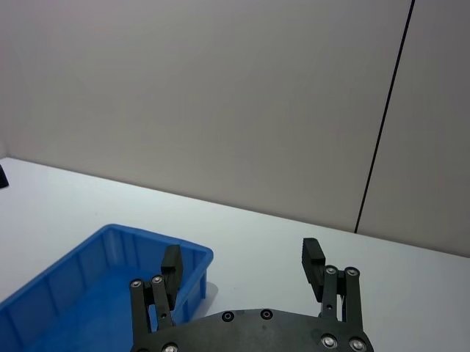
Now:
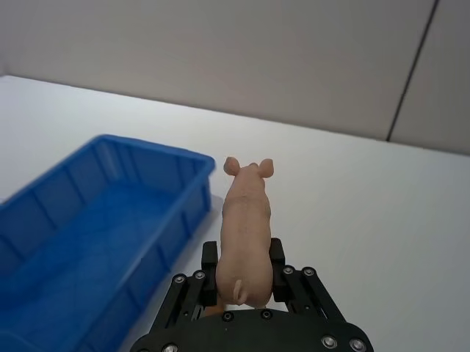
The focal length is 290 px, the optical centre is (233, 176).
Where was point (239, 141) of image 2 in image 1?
[227, 230]
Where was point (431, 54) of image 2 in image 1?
[381, 167]
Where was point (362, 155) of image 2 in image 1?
[335, 245]
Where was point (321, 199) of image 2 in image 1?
[303, 287]
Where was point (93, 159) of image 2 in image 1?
[100, 246]
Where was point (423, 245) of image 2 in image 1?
[393, 330]
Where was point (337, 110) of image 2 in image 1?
[311, 205]
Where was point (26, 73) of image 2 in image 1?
[26, 156]
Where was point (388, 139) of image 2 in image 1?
[355, 231]
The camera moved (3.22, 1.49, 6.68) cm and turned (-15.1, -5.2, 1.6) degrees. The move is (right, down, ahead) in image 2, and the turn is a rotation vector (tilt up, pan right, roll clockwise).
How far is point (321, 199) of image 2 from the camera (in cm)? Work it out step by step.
Same point in image 1: (303, 287)
Lens distortion: small
With the camera's turn undone = (303, 287) rotated by (15.1, 5.2, -1.6) degrees = (328, 205)
Disparity in x = 328 - 321 = 7 px, too small to triangulate
Estimated depth ≈ 38.5 cm
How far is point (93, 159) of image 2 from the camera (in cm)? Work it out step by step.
Same point in image 1: (100, 246)
Lens distortion: small
With the camera's turn undone = (100, 246) rotated by (15.1, 5.2, -1.6) degrees = (135, 170)
Disparity in x = 135 - 93 = 42 px
Pixels from centre = 135 - 233 = -98 px
Depth = (focal length · move right - pixels from centre · move ahead) / disparity = (290 · 3.22 - (-98) · 6.68) / 42 = (933.8 - (-654.64)) / 42 = 1588.44 / 42 = 37.8 cm
